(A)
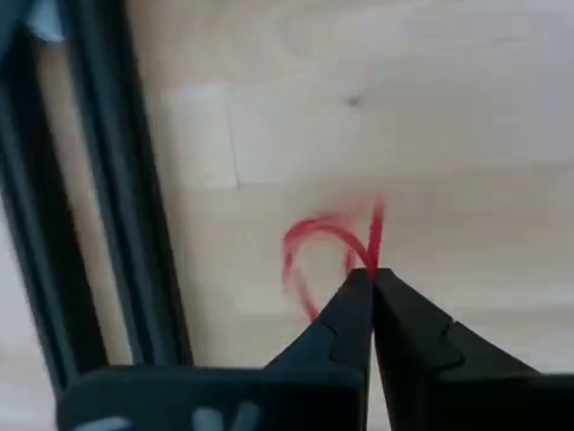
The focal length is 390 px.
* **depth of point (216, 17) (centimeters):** 17.0
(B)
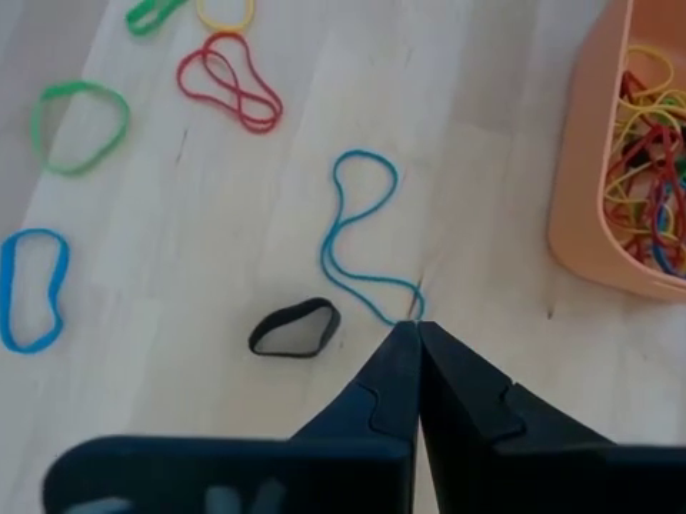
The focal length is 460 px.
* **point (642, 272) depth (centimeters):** 21.8
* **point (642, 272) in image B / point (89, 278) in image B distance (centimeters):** 29.8
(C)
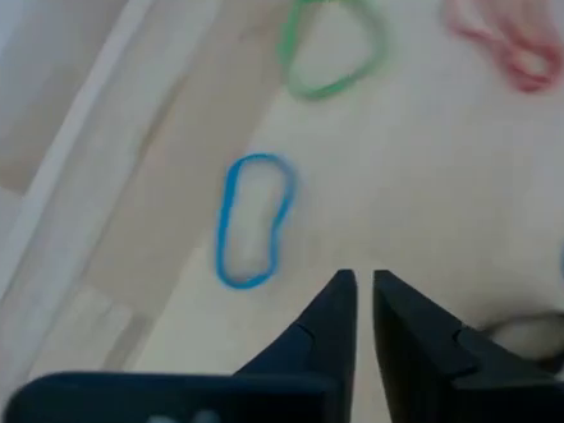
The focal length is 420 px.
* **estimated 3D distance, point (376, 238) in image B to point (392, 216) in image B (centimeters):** 1.8
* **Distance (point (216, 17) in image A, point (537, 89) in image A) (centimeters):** 13.4
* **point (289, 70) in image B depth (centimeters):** 30.6
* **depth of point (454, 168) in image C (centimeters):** 21.1
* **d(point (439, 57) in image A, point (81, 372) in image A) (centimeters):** 23.1
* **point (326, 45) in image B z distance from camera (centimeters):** 31.2
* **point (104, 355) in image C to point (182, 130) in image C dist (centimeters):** 12.5
